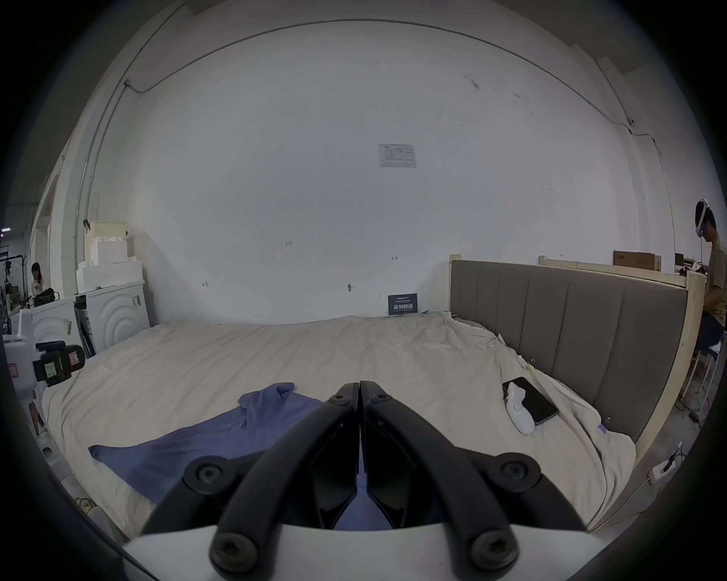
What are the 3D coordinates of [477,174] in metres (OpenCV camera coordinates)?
(0.736, -0.757, 1.139)

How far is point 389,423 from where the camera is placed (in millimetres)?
70

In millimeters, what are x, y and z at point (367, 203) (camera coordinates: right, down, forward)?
(17, -496, 1159)

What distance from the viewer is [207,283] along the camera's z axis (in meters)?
1.183

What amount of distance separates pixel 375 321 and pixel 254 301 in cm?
74.3

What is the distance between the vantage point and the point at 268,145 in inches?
41.97

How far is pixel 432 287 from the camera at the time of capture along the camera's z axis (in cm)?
124.4

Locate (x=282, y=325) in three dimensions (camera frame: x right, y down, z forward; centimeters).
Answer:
(-44.9, 19.1, 112.5)

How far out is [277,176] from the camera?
3.635 ft

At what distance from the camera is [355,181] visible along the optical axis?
1136 millimetres

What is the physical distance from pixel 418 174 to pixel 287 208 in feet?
2.608

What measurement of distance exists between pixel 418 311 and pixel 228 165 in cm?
154.6

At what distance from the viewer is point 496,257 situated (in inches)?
48.46

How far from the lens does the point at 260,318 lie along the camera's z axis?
1229mm

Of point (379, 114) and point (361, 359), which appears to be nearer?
point (361, 359)

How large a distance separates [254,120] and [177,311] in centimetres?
146.1

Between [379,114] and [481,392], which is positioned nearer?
[481,392]

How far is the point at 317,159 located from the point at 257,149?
1.375ft

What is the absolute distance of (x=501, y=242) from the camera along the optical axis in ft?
3.987

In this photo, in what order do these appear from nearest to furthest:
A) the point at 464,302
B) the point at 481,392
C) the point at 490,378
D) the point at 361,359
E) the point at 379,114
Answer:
the point at 481,392
the point at 490,378
the point at 361,359
the point at 464,302
the point at 379,114

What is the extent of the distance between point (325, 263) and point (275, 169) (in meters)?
0.669

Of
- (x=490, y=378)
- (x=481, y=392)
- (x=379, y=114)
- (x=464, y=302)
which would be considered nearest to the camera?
(x=481, y=392)
